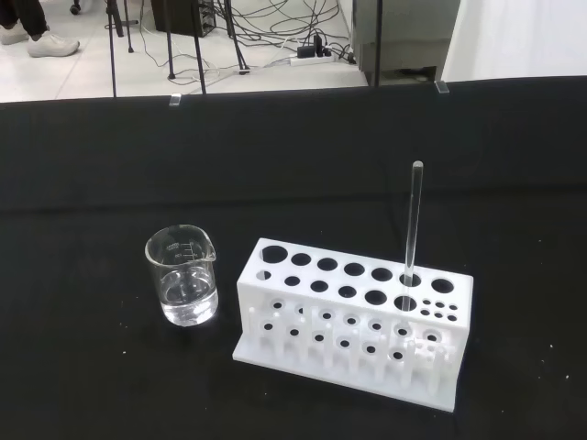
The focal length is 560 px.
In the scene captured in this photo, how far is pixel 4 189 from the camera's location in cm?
85.1

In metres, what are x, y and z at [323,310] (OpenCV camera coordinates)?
(0.027, 0.089, 0.555)

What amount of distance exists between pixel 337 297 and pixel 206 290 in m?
0.158

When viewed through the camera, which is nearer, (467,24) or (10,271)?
(10,271)

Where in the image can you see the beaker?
(183, 275)

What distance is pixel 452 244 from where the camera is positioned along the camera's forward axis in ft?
2.385

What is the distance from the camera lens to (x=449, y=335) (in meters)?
0.522

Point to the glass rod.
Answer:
(412, 220)

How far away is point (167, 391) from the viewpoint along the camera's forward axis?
1.880ft

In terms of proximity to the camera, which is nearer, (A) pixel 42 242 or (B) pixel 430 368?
(B) pixel 430 368

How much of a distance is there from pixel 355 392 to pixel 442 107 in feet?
1.998

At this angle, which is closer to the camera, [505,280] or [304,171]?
[505,280]

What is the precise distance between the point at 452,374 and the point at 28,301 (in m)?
0.491

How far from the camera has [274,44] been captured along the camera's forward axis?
10.236 feet

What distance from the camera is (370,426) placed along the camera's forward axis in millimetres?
537

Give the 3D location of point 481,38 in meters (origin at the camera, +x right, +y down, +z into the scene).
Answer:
(0.642, -0.634, 1.954)

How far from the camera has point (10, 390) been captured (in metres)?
0.580

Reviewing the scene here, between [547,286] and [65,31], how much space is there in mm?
3276

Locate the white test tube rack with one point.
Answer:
[353, 321]

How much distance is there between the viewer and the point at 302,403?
55.8 centimetres
